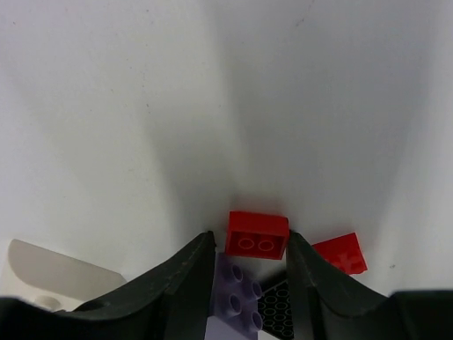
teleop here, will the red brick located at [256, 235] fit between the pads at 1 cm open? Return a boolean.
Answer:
False
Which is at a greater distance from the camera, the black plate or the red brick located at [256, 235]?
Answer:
The black plate, it's more distant.
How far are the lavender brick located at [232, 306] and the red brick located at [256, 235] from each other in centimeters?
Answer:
Straight line: 3.0 cm.
